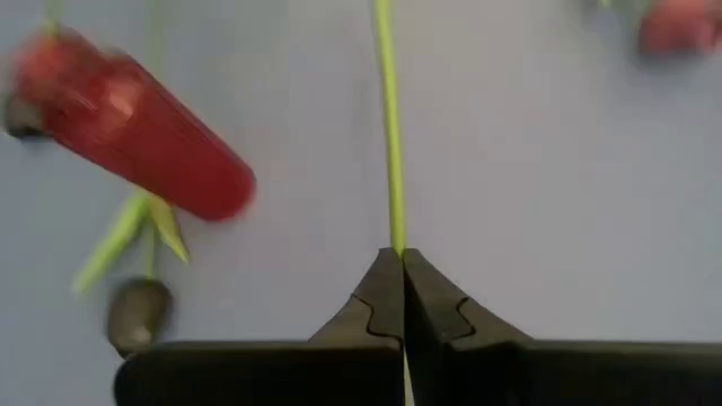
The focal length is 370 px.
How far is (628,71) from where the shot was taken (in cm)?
25.3

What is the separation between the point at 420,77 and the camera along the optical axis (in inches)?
11.10

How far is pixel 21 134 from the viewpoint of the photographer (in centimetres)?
30.8

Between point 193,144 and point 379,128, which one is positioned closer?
point 193,144

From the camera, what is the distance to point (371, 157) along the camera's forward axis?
0.263 meters

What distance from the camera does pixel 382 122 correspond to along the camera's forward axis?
0.893 feet

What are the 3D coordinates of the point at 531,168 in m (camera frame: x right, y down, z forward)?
(0.109, -0.024, 0.239)

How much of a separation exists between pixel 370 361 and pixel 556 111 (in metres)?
0.266

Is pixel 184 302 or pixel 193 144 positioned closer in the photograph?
pixel 193 144

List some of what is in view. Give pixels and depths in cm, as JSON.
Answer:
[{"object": "thin green stem", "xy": [390, 134], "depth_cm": 26.3}]

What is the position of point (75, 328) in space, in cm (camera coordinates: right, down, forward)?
(-20.4, 8.6, 25.2)

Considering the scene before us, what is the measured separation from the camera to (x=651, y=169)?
226 mm

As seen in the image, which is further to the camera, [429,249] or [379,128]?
[379,128]

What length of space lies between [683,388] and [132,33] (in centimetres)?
46.0

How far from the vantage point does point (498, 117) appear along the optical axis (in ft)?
0.843

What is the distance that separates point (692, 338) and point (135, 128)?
0.970 ft

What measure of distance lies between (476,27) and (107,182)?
32.5 cm

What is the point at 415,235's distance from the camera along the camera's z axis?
0.775 feet
